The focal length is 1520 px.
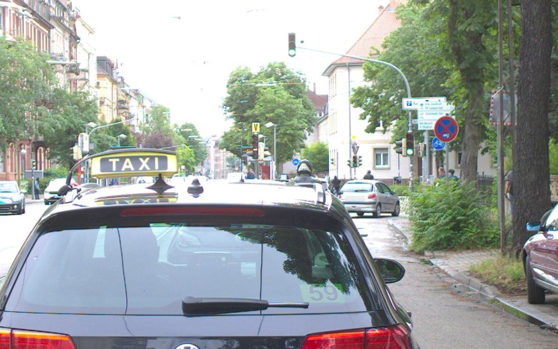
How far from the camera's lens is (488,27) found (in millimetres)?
29823

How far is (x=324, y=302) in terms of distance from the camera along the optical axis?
5.13 meters

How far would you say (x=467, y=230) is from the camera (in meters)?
31.8

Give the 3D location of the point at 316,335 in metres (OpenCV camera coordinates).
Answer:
(0.13, 0.53, 5.07)

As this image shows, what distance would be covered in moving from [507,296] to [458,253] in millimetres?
10071

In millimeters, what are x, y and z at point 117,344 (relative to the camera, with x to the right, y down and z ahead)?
(-533, 558, 5018)

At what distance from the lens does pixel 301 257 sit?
16.9 feet

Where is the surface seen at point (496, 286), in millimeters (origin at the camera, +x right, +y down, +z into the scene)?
(3030, 1550, 21254)

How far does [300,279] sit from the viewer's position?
513cm

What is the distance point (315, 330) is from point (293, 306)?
0.35 feet

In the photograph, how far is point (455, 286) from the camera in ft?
71.4

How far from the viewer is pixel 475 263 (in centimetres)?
2692

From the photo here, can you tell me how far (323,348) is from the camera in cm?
514

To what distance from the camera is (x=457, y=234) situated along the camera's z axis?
3163cm
